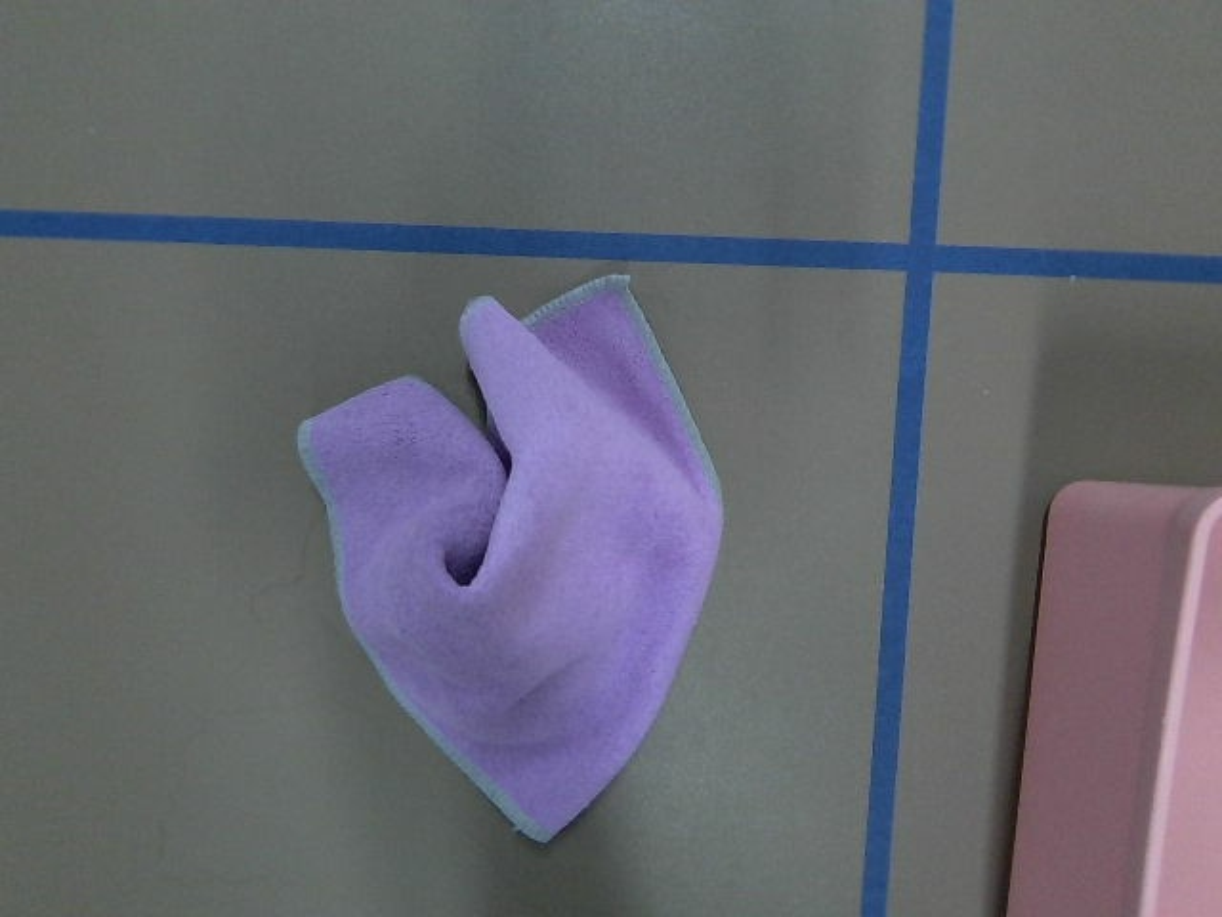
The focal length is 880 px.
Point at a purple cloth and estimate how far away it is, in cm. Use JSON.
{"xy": [524, 564], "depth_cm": 26.0}
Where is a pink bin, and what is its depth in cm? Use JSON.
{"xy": [1117, 839], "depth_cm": 26.2}
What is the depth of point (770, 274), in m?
0.33
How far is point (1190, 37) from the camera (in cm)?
32.1
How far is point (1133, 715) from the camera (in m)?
0.26
